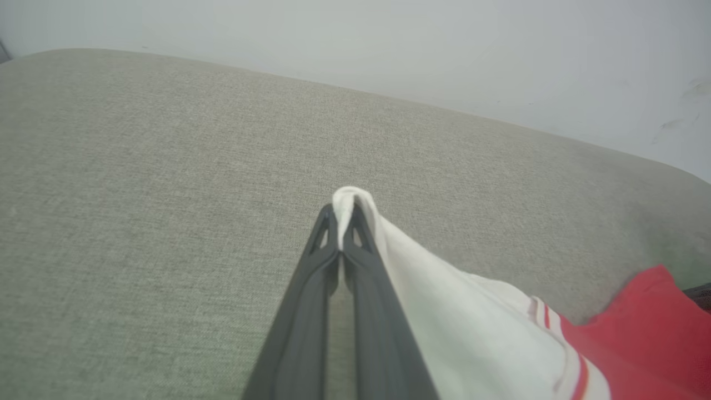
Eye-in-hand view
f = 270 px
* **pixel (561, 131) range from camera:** 0.613 metres
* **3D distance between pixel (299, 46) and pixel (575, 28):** 0.490 metres
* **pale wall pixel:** (389, 44)
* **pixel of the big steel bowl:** can't see any big steel bowl
